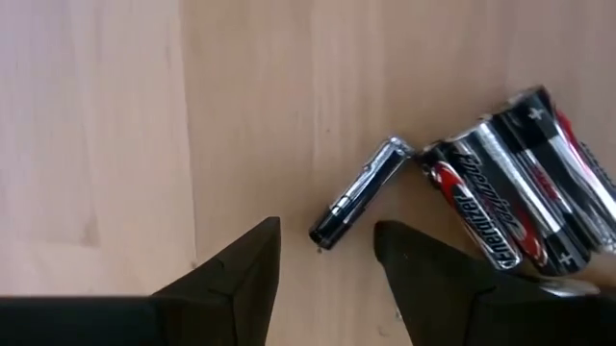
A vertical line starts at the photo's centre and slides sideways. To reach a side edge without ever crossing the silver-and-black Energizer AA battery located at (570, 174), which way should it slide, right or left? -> left
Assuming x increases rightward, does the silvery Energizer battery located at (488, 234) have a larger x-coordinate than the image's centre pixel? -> yes
